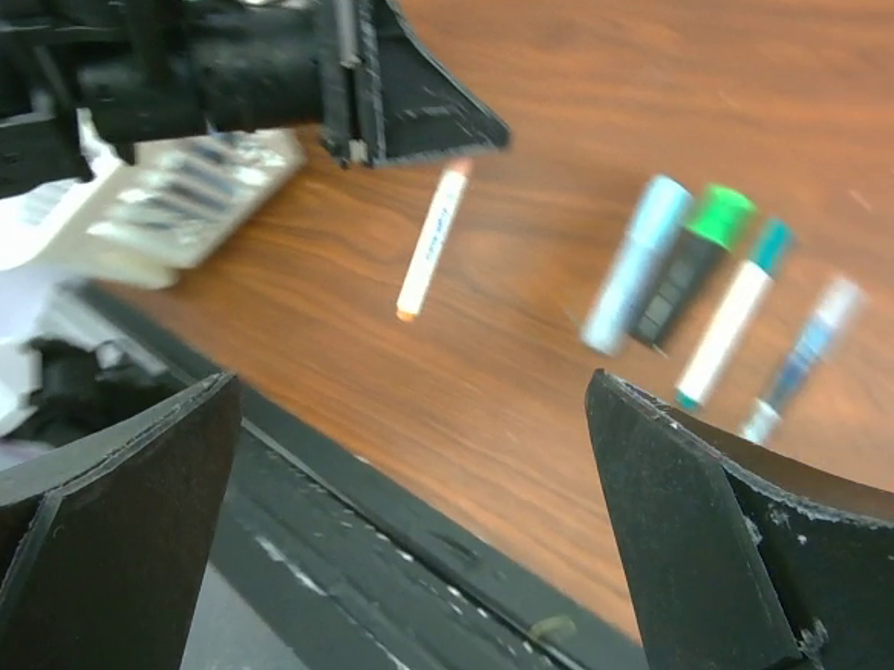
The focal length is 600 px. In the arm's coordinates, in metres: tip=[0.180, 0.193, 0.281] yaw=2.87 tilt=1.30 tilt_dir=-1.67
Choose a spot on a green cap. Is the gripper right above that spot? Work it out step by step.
Green cap: pixel (721, 216)
Going straight down, the gripper lands at: (643, 482)
Offset right in the image ~ 0.071 m
Offset up in the image ~ 0.151 m
Image right, in the arm's axes = (cos(yaw), sin(yaw)) = (cos(2.87), sin(2.87)) = (-0.963, 0.268)
Image up, in the arm's axes = (-sin(yaw), cos(yaw)) = (-0.268, -0.963)
Move = offset right * image right + offset up * image up = 0.071 * (-0.963, 0.268) + 0.151 * (-0.268, -0.963) = (-0.109, -0.126) m
New position = tip + move = (0.180, 0.193) + (-0.109, -0.126) = (0.071, 0.067) m
Length of the move = sqrt((-0.109)**2 + (-0.126)**2) = 0.167 m
Lined up (within 0.02 m)? 0.167 >= 0.02, so no
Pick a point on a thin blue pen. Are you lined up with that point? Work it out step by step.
Thin blue pen: pixel (841, 297)
Going straight down, the gripper lands at: (643, 482)
Offset right in the image ~ 0.121 m
Offset up in the image ~ 0.093 m
Image right, in the arm's axes = (cos(yaw), sin(yaw)) = (cos(2.87), sin(2.87)) = (-0.963, 0.268)
Image up, in the arm's axes = (-sin(yaw), cos(yaw)) = (-0.268, -0.963)
Move = offset right * image right + offset up * image up = 0.121 * (-0.963, 0.268) + 0.093 * (-0.268, -0.963) = (-0.141, -0.057) m
New position = tip + move = (0.180, 0.193) + (-0.141, -0.057) = (0.039, 0.136) m
Length of the move = sqrt((-0.141)**2 + (-0.057)**2) = 0.152 m
Lined up (within 0.02 m)? 0.152 >= 0.02, so no
